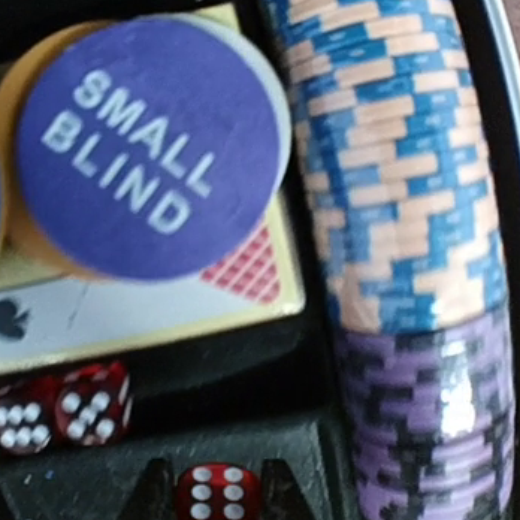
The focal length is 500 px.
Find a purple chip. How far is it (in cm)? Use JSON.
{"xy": [147, 133], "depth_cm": 8.5}
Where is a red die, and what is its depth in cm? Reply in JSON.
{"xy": [94, 402], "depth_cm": 10.8}
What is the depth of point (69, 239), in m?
0.087
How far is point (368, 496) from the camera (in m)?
0.099
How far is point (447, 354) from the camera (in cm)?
8.3
